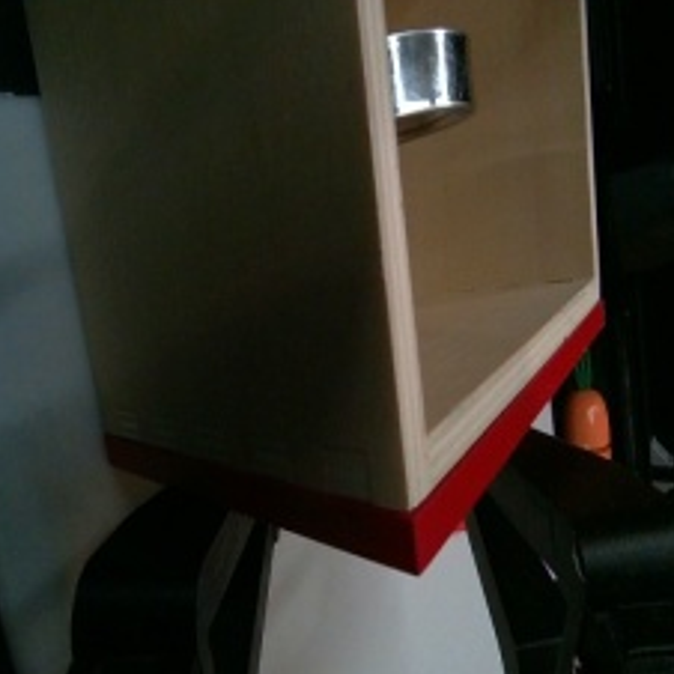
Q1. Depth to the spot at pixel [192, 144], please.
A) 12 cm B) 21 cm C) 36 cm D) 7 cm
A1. D

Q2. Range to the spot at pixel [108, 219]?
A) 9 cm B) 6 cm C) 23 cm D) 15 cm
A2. A

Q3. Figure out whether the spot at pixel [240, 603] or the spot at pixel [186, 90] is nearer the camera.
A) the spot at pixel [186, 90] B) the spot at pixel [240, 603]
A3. A

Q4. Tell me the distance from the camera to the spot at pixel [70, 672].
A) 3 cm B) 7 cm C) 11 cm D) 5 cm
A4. B

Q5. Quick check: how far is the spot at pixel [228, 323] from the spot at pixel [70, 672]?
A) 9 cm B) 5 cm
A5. B

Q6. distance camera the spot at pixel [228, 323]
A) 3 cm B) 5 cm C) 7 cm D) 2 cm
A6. C

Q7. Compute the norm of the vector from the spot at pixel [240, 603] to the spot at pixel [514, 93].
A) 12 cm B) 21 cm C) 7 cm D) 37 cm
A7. A

